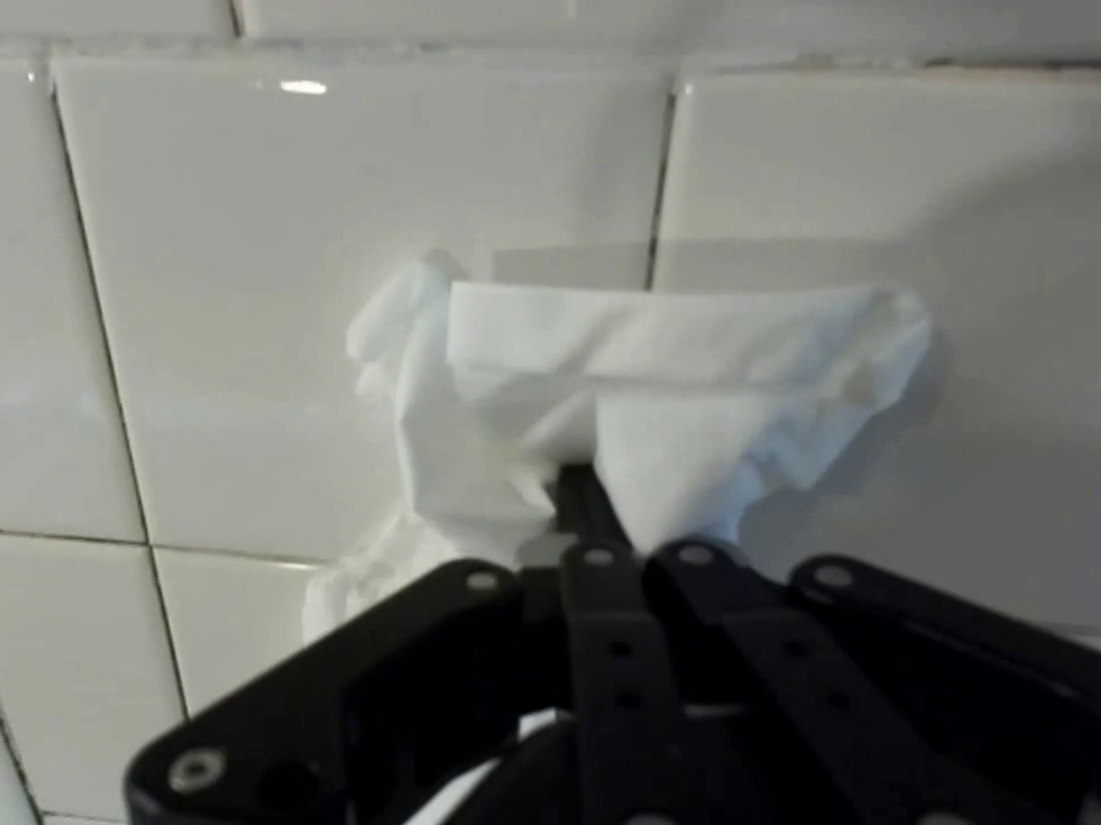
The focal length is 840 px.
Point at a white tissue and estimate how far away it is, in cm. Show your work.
Location: (701, 391)
Endpoints: (396, 441), (925, 317)
Apparent size = √((925 − 396)² + (441 − 317)²) = 543 px
Physical size ≈ 9.9 cm
Depth = focal length × physical size ÷ apparent size = 840 × 9.9 ÷ 543 = 15.3 cm
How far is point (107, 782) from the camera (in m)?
0.257
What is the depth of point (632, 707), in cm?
8.8
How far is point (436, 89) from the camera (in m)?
0.144
